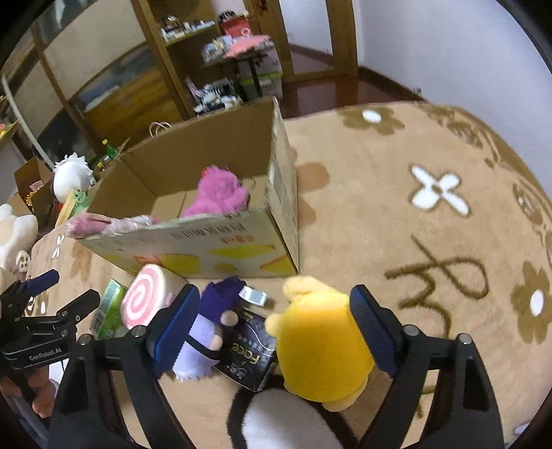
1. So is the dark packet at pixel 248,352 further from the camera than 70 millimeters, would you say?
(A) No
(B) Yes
B
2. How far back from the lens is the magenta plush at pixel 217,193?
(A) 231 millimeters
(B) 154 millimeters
A
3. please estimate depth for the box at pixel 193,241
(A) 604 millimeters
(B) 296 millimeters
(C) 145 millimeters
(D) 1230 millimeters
C
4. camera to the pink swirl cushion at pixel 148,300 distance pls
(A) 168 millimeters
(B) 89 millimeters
A
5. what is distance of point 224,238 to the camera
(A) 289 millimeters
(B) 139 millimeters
B
